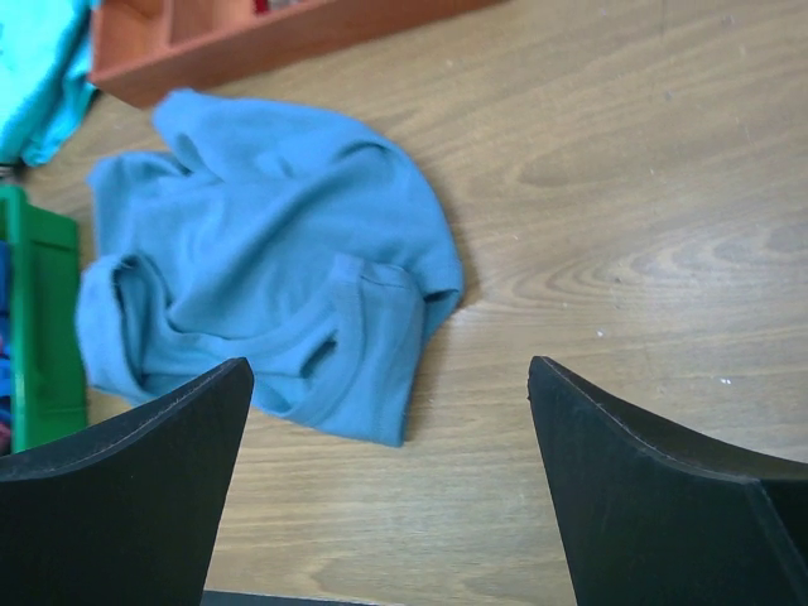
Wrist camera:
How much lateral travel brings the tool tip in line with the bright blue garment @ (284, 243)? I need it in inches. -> 3.0 in left
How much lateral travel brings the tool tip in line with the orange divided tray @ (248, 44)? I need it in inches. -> 4.3 in left
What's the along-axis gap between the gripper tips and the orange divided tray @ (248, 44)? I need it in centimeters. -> about 30.5 cm
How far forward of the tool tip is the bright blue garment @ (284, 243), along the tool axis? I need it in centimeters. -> about 17.2 cm
